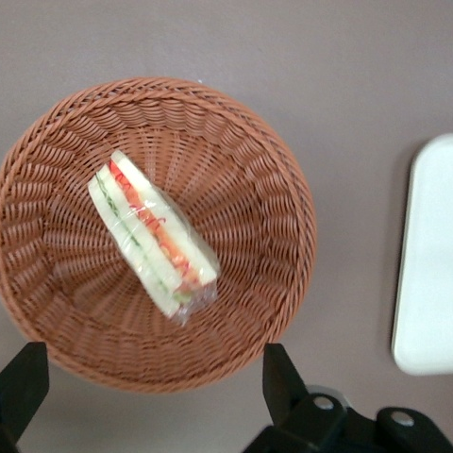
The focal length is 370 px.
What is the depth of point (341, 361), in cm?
42.5
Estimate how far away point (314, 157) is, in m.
0.367
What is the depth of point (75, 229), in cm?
35.8
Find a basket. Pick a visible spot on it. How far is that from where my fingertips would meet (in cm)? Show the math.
Where the fingertips would meet: pixel (158, 348), depth ≈ 16.3 cm
Basket: pixel (68, 288), depth ≈ 37.7 cm
Ahead = object depth - fingertip depth = 37.7 - 16.3 = 21.4 cm
Right of the fingertips ≈ -10.9 cm
Down from the fingertips ≈ 0.6 cm
Straight-line distance = sqrt(ahead^2 + right^2 + down^2) = sqrt(21.4^2 + (-10.9)^2 + 0.6^2) = 24.0 cm
